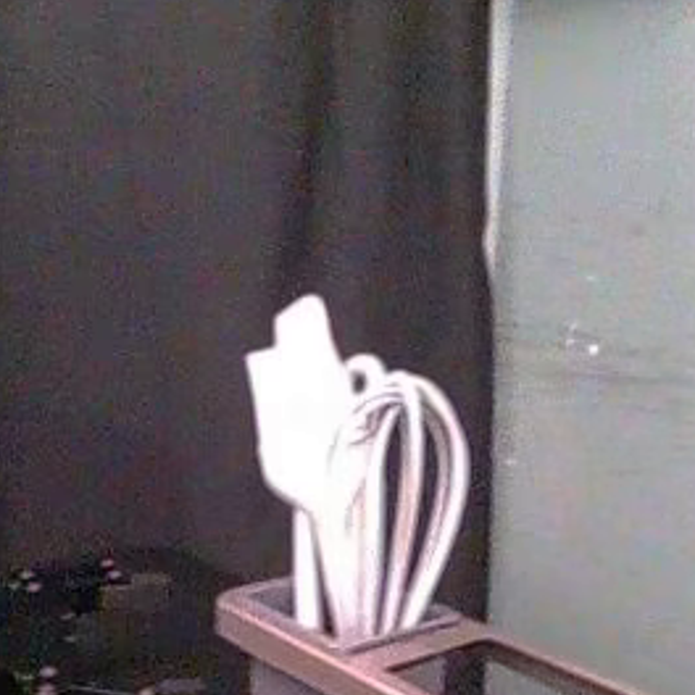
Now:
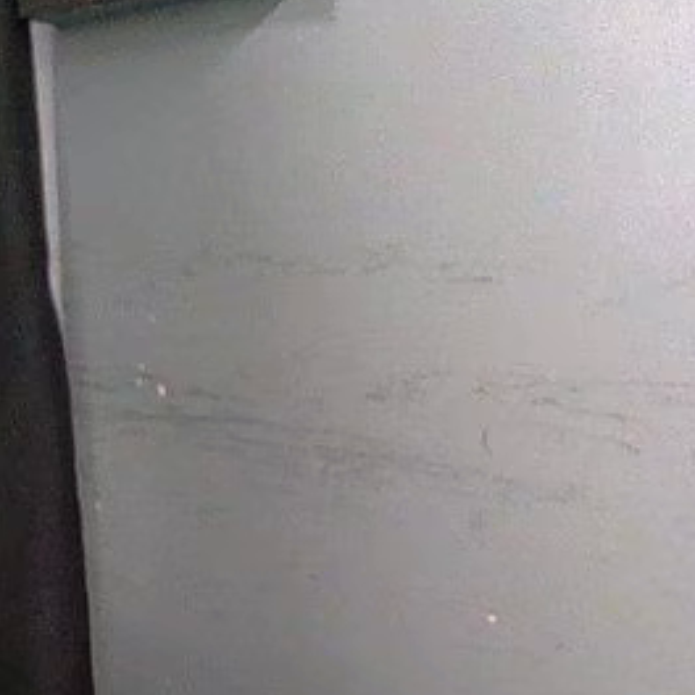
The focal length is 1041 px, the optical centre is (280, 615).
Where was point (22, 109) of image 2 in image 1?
[477, 68]
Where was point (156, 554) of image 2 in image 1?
[568, 511]
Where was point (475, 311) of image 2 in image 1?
out of view
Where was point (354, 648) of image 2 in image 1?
out of view
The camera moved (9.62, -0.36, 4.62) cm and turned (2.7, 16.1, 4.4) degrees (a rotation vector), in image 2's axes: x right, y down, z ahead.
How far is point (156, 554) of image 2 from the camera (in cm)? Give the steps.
Match in image 1: (568, 511)
Lens distortion: small
Corrected for the turn = (568, 511) rotated by (-2.7, -16.1, -4.4) degrees = (262, 553)
Shift in x = 262 - 156 = 106 px
Pixels from centre = 262 - 280 = -18 px
Depth = (focal length * move right - pixels from centre * move ahead) / shift = (1041 * 9.62 - (-18) * 4.62) / 106 = (10014.42 - (-83.16)) / 106 = 10097.58 / 106 = 95.3 cm
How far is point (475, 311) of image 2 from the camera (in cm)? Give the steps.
Match in image 1: out of view, so can't triangulate
Estimated depth ≈ 70.4 cm
